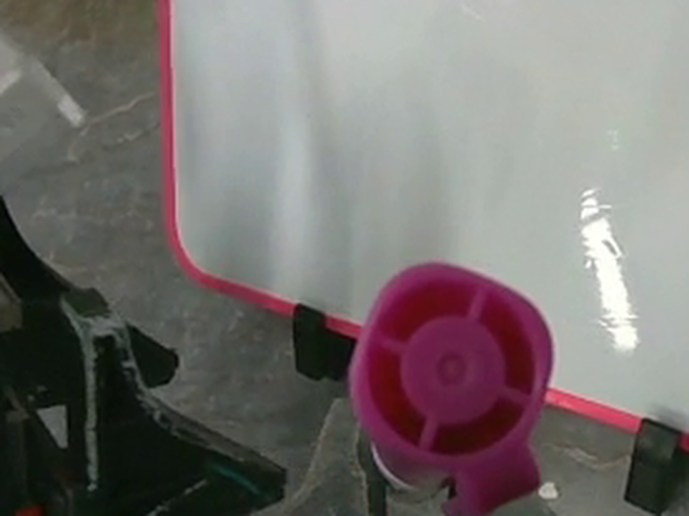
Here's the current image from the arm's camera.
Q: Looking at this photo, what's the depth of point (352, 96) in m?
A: 0.362 m
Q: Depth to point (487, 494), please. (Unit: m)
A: 0.090 m
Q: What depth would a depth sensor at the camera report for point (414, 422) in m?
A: 0.083 m
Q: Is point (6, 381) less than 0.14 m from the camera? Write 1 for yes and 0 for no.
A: 0
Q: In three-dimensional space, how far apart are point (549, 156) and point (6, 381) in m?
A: 0.177 m
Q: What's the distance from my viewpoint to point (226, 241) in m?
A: 0.423 m
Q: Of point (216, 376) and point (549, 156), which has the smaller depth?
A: point (549, 156)
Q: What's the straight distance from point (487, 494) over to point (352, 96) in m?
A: 0.283 m
